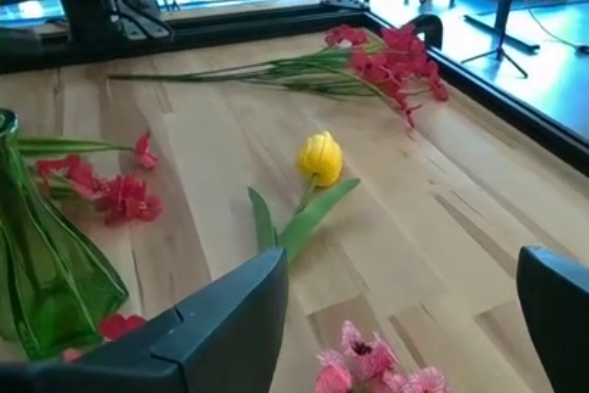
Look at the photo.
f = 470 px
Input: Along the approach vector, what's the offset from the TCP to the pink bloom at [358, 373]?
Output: It's 3.6in.
